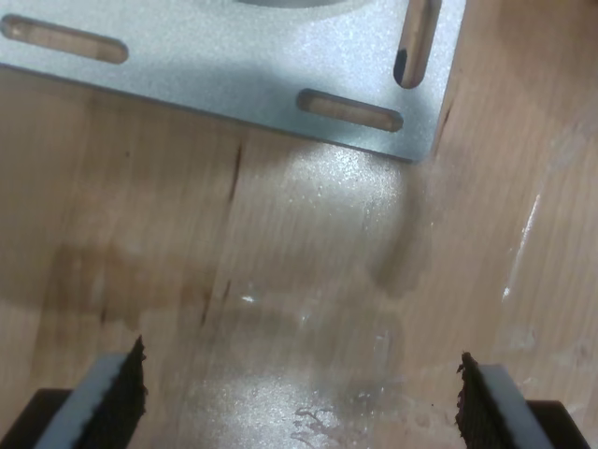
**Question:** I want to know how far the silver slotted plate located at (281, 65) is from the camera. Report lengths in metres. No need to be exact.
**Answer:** Looks like 0.16 m.

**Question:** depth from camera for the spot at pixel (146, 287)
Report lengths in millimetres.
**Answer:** It's about 163 mm away.

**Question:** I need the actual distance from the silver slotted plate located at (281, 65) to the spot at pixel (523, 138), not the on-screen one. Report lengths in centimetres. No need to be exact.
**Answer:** 8 cm or so.

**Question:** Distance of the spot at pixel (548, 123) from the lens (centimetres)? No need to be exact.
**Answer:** The spot at pixel (548, 123) sits about 18 cm away.

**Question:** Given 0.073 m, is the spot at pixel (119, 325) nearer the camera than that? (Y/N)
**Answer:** N.

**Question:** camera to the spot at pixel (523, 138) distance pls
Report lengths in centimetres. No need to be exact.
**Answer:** Approximately 18 cm.

